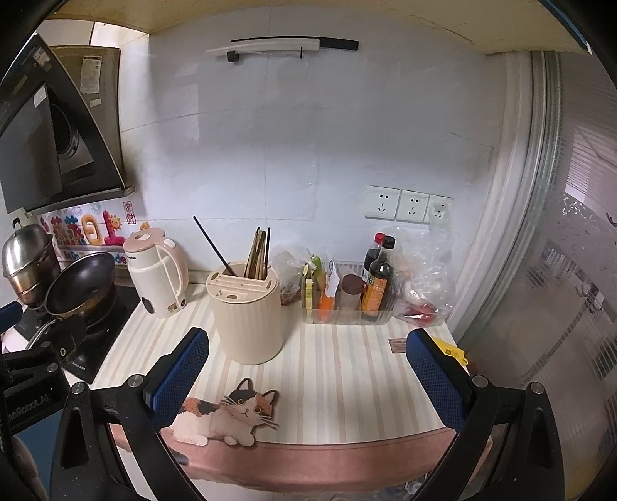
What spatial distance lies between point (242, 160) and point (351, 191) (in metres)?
0.304

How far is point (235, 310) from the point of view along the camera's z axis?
40.9 centimetres

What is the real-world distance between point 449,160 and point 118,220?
108.9 centimetres

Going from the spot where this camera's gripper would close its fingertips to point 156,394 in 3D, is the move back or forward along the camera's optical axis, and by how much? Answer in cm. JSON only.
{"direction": "back", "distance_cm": 7.2}

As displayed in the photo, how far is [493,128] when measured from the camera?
455 mm

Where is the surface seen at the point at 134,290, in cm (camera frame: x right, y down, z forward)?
(-60.4, 10.1, 65.3)

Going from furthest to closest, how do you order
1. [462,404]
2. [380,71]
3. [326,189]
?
[326,189]
[380,71]
[462,404]

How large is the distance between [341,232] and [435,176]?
0.322 m

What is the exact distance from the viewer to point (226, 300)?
0.406m

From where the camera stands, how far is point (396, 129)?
499 mm

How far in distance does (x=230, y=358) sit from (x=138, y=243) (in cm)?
38.3

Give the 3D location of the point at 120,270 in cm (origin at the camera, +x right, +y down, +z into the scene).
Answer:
(-70.1, 3.6, 67.2)

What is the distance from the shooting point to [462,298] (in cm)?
62.8

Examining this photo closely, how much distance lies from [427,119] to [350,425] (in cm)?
74.0

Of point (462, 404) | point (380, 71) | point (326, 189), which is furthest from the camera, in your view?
point (326, 189)

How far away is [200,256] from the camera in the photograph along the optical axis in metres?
0.737

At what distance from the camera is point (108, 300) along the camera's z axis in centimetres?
54.1

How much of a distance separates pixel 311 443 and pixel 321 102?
2.452ft

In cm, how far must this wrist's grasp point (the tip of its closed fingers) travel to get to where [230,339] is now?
38.7

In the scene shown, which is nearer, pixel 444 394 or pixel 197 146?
pixel 444 394

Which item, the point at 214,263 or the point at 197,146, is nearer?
the point at 197,146

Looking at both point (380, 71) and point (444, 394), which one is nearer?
point (444, 394)

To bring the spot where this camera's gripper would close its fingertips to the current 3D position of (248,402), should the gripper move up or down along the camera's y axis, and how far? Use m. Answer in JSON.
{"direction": "down", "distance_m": 0.267}

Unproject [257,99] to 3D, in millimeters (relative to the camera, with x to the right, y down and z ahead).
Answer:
(-129, -395, 471)

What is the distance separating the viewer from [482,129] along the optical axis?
1.525 ft

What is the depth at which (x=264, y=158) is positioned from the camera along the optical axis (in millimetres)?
569

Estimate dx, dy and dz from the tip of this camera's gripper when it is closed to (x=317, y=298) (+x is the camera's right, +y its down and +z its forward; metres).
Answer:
(0.019, 0.063, 0.501)
